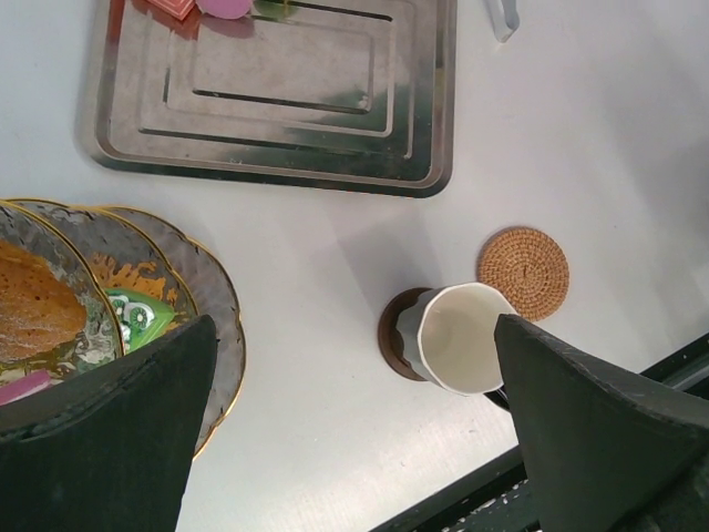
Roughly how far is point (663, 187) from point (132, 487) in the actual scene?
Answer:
59.8 cm
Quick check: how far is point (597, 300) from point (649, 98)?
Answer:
24.6 cm
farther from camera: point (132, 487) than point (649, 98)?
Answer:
No
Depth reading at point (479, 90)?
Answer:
50.5 cm
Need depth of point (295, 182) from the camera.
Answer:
46.1 cm
